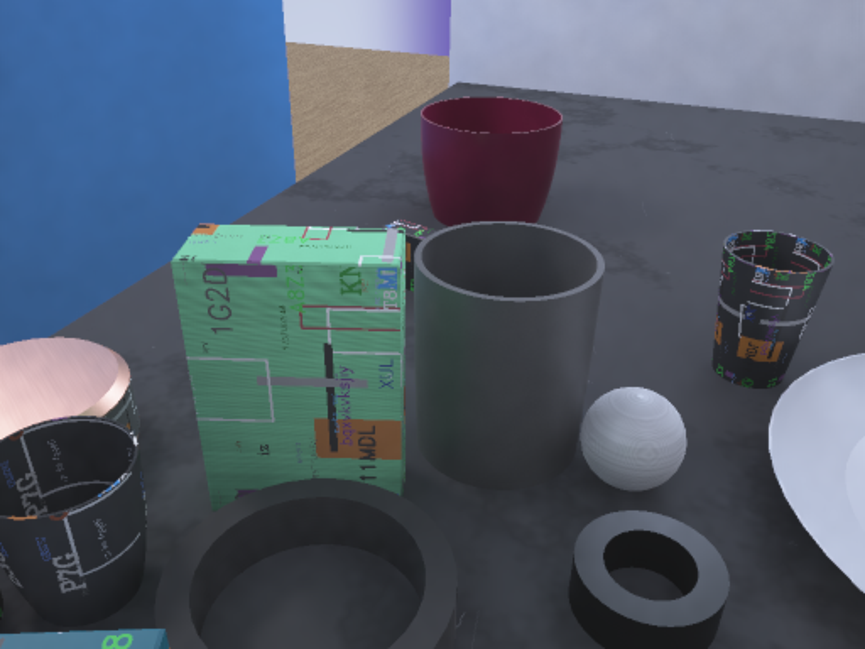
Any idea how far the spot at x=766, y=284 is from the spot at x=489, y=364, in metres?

0.15m.

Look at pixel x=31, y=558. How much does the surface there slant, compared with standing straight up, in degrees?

5°.

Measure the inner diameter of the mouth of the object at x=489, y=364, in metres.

0.07m.

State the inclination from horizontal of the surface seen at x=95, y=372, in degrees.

0°.

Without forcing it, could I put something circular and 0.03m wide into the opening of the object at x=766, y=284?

Yep.

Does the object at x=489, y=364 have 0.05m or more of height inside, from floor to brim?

Yep.

